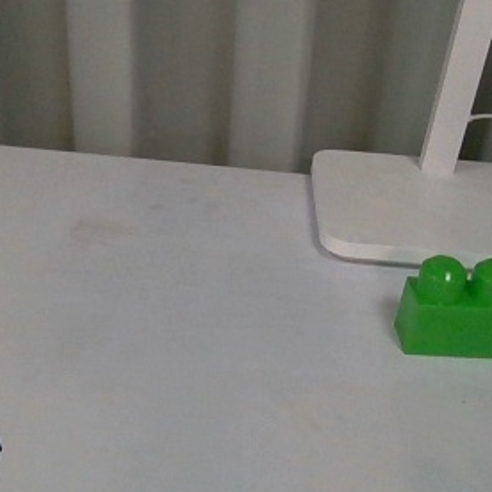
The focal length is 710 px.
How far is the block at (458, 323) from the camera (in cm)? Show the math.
True span ≈ 5.8 cm
Opposite edges: (456, 355), (462, 266)
Apparent span = sqrt((462 - 456)^2 + (355 - 266)^2) = 89 px
Depth = focal length * true span / apparent span = 710 * 5.8 / 89 = 46.3 cm
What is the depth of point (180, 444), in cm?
38.6
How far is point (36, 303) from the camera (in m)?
0.487
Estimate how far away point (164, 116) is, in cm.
71.9
